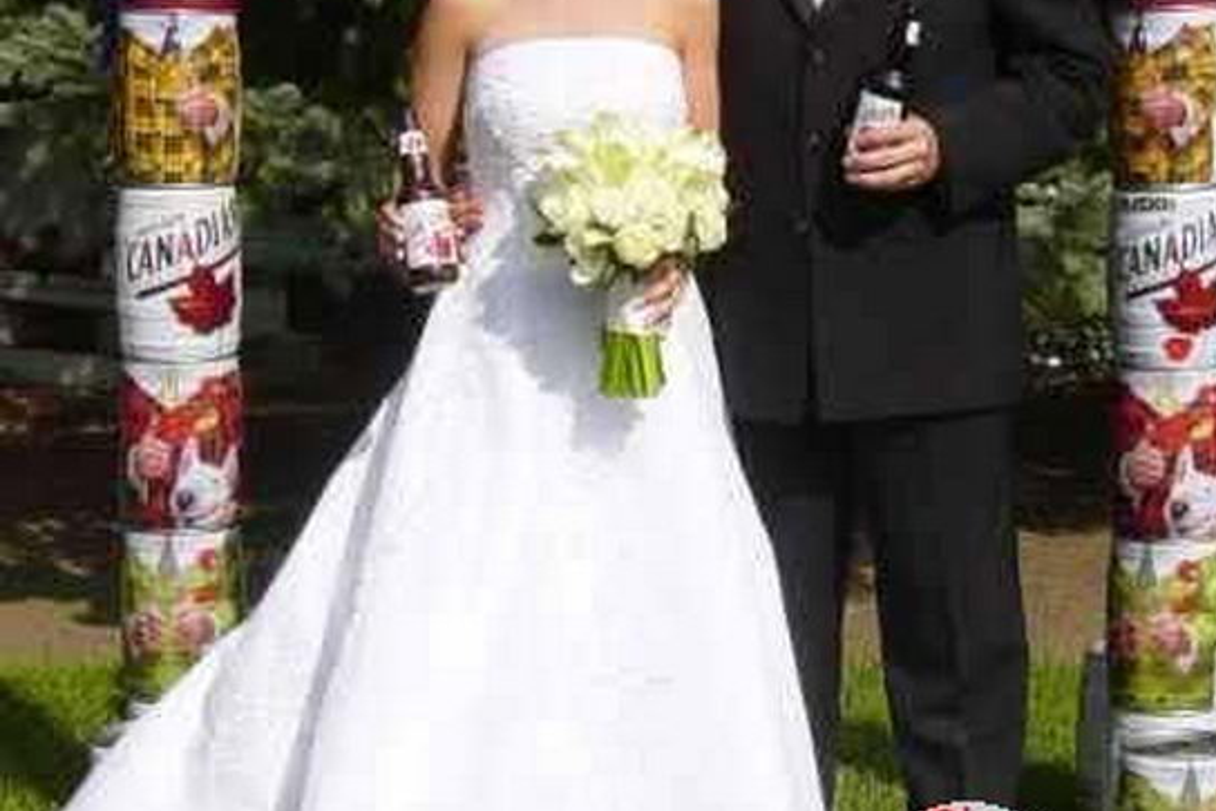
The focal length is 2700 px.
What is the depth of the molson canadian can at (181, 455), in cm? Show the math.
Opposite edges: (181, 366), (181, 529)
True span ≈ 30.6 cm
Apparent span = 529 − 366 = 163 px
Distance = focal length × true span / apparent span = 2700 × 30.6 / 163 = 506.9 cm
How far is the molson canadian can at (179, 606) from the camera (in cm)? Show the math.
Opposite edges: (133, 529), (133, 709)
True span ≈ 33.9 cm
Apparent span = 709 − 529 = 180 px
Distance = focal length × true span / apparent span = 2700 × 33.9 / 180 = 508.5 cm
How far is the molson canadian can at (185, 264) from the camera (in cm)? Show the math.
Opposite edges: (175, 187), (175, 363)
True span ≈ 32.9 cm
Apparent span = 363 − 187 = 176 px
Distance = focal length × true span / apparent span = 2700 × 32.9 / 176 = 504.7 cm
